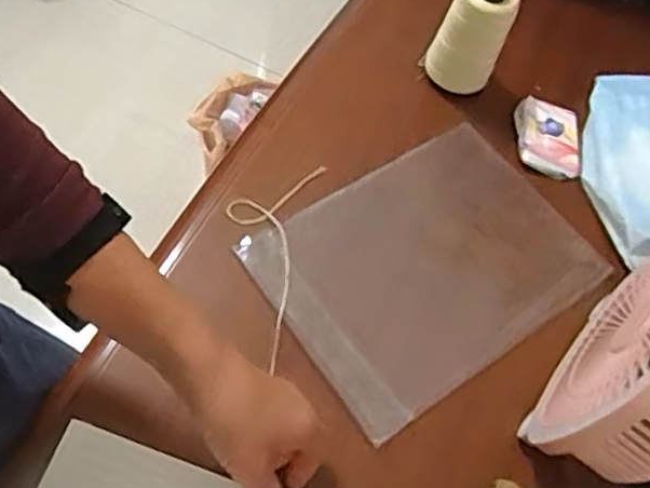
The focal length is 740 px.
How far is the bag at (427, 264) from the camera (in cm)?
59.9
